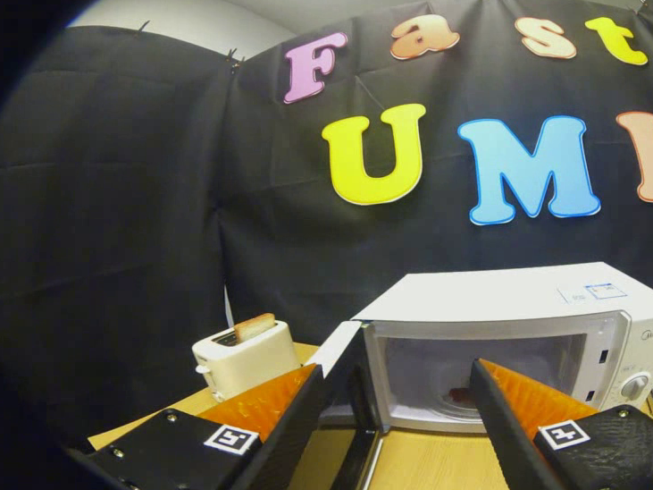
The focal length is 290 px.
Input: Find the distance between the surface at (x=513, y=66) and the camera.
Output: approximately 52.9 cm
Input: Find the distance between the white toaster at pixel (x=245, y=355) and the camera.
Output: approximately 48.2 cm
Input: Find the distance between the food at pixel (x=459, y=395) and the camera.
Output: approximately 35.5 cm
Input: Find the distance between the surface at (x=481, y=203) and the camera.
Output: approximately 60.8 cm
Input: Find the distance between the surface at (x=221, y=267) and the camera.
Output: approximately 97.8 cm
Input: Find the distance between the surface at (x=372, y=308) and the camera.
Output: approximately 34.8 cm
